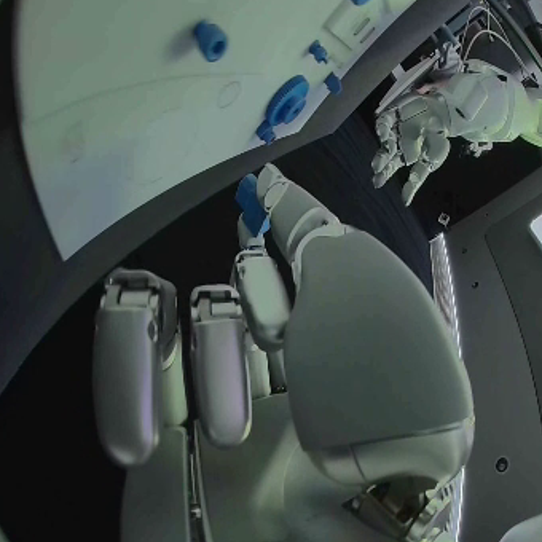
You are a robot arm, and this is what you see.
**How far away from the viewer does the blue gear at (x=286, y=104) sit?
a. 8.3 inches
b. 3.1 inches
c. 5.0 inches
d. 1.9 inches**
a

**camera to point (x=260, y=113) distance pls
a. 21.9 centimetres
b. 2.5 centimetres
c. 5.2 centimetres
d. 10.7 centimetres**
a

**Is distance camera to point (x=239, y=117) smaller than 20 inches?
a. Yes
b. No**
a

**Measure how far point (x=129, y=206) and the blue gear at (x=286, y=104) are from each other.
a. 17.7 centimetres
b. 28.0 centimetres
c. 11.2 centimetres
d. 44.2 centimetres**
a

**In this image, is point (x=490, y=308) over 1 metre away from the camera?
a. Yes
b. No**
a

